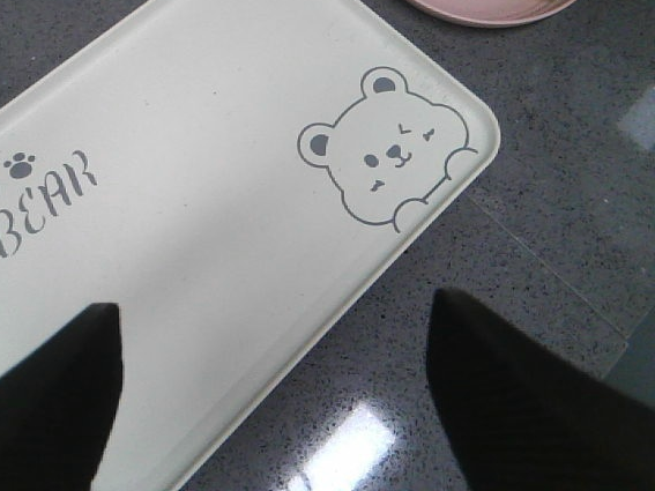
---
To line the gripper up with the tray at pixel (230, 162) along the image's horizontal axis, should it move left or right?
left
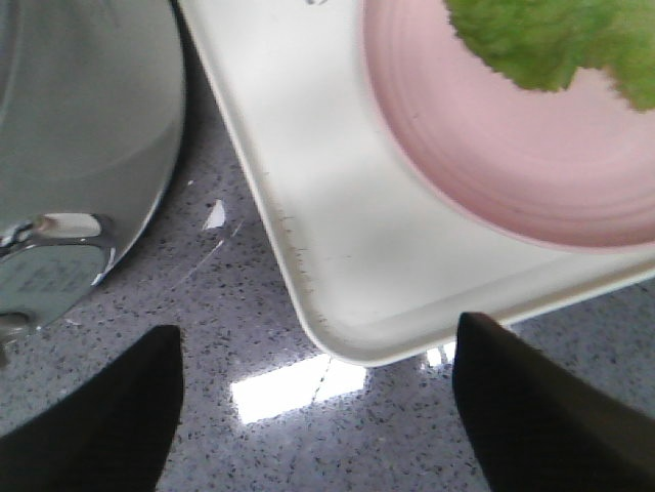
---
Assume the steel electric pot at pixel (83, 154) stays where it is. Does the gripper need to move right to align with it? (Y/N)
N
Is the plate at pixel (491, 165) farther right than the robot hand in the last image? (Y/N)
Y
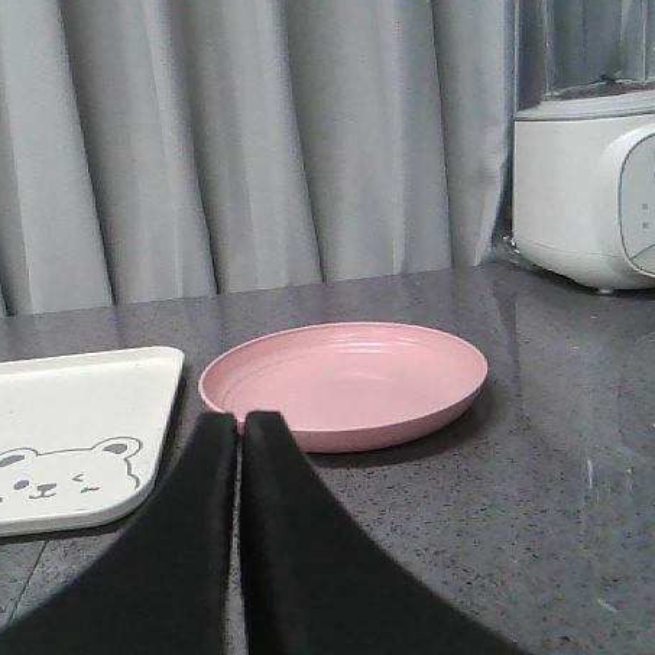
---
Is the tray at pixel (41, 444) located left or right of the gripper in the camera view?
left
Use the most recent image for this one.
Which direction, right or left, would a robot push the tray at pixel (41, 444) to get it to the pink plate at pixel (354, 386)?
right
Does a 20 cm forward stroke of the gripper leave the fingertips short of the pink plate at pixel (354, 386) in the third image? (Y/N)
Y
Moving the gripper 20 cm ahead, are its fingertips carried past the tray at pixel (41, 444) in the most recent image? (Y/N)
N
